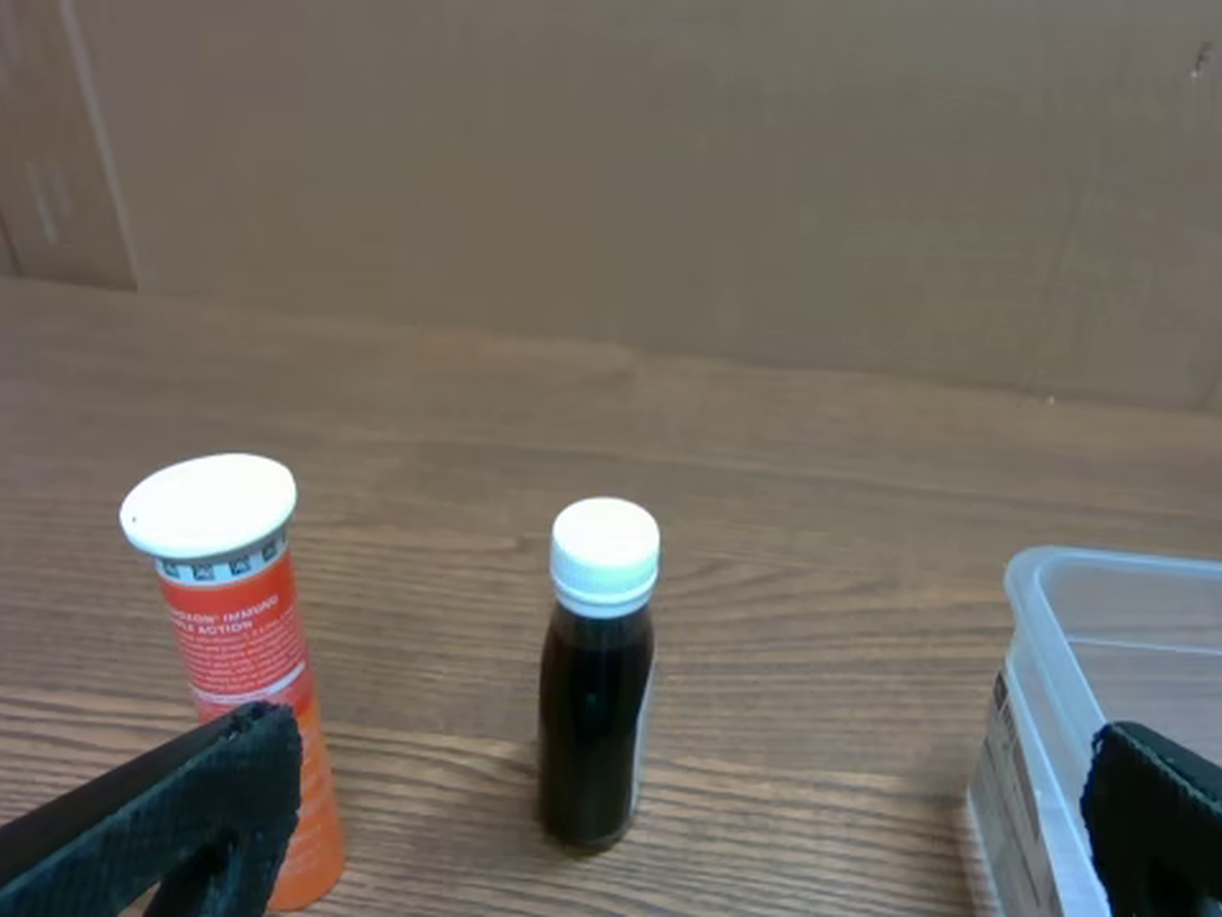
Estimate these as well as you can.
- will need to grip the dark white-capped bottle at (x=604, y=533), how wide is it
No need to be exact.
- ~1in
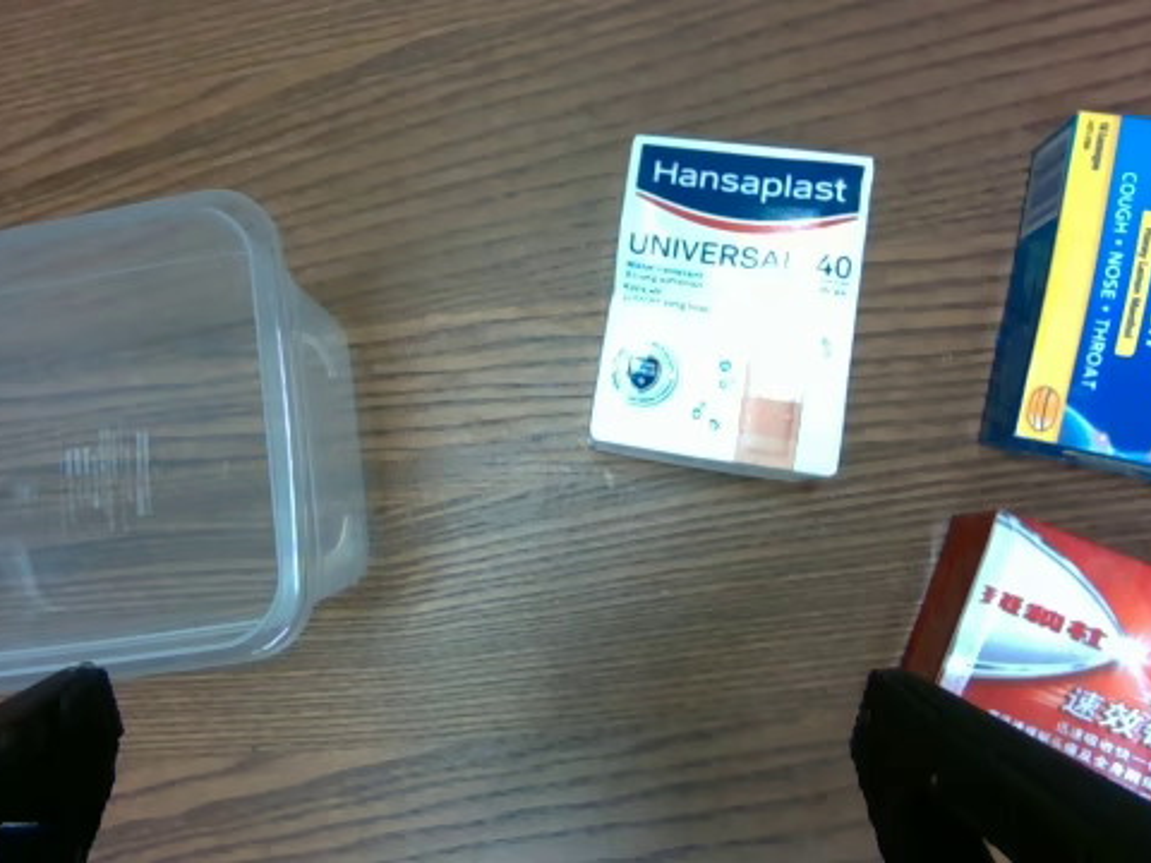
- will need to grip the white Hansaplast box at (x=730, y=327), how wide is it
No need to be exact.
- ~3in
